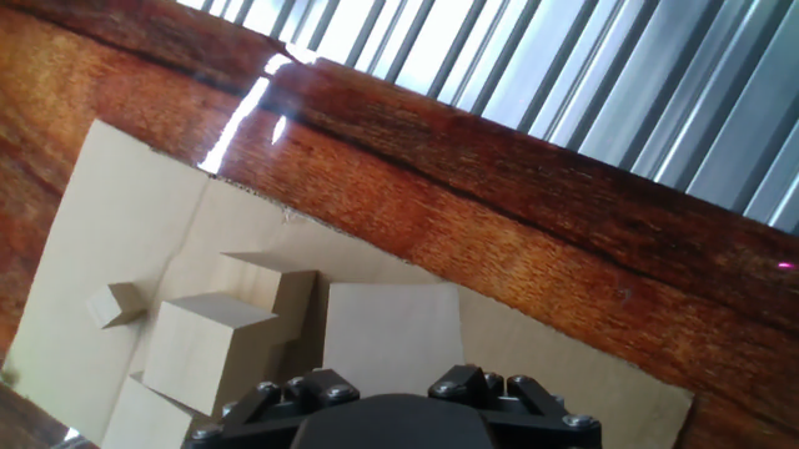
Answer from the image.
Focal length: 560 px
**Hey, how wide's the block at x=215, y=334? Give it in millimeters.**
About 83 millimeters.

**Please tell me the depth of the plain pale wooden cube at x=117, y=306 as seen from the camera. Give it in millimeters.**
About 501 millimeters.

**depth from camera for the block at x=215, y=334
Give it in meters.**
About 0.370 meters.

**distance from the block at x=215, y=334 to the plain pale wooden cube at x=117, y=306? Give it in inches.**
About 7.2 inches.

